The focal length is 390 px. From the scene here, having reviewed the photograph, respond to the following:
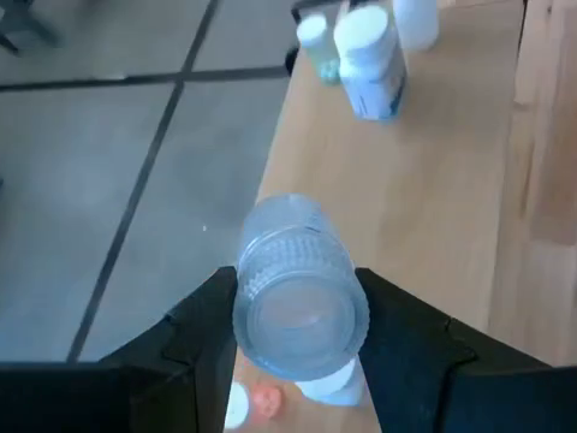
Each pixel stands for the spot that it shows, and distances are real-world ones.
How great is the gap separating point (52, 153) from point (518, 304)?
2.601 m

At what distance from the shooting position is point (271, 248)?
97 millimetres

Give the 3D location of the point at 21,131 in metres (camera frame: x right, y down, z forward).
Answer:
(-1.843, -0.584, 2.559)

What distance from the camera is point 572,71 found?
0.438m

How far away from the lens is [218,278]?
96 mm

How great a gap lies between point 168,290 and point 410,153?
1470mm

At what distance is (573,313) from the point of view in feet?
1.181

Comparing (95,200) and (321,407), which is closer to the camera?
(321,407)

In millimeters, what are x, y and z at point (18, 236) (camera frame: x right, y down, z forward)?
(-1572, 115, 2160)

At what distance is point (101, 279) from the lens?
1780 millimetres

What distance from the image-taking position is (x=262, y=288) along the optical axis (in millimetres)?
87

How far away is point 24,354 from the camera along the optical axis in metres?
1.816

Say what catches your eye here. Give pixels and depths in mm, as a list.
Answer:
- ribbed cap (299, 289): 87 mm

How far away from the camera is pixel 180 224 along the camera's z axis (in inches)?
66.99

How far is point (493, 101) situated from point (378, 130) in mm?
87

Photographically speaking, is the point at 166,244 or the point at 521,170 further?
the point at 166,244

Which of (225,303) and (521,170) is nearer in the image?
(225,303)
